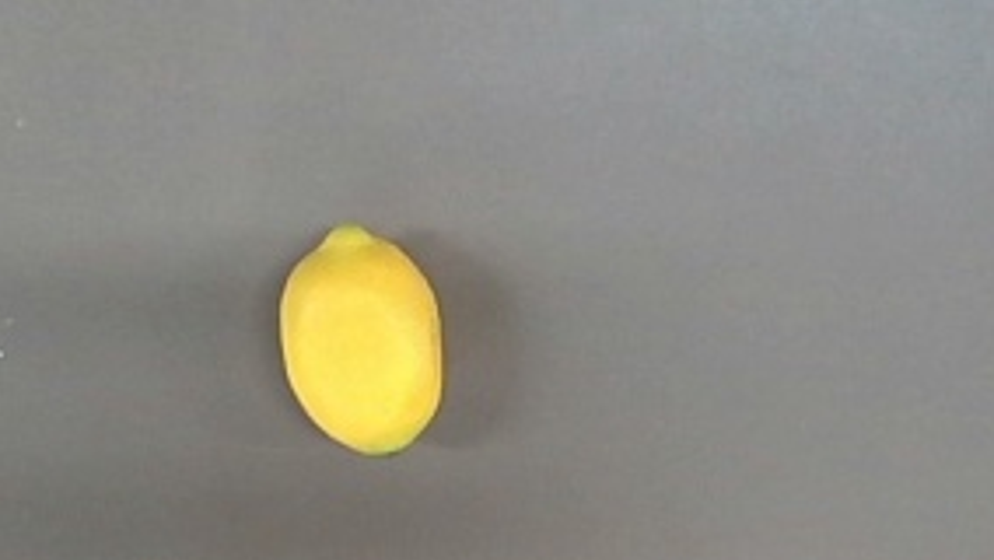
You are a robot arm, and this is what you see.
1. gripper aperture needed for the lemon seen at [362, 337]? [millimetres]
61 millimetres.
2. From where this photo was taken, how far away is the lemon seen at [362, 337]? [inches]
20.4 inches.
